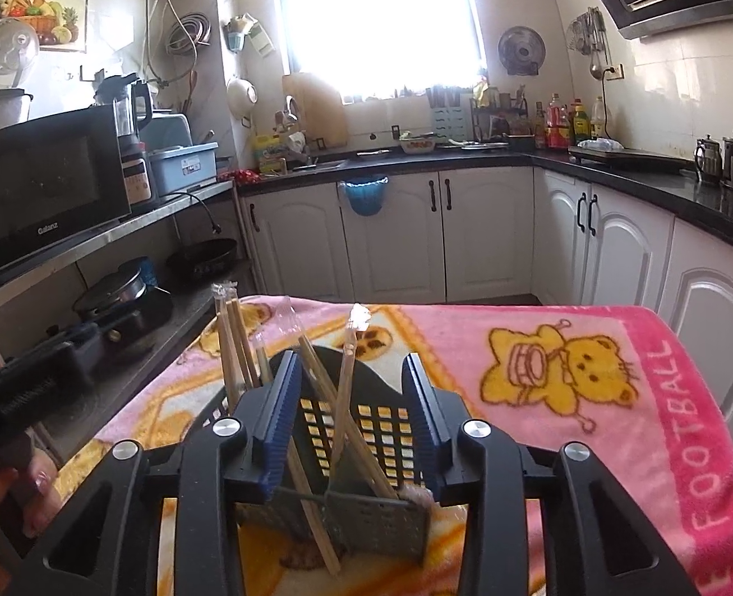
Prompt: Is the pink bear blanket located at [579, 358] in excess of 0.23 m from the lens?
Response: Yes.

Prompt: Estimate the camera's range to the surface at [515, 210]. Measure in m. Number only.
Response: 1.32

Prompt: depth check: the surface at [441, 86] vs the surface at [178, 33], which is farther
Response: surface at [441, 86]

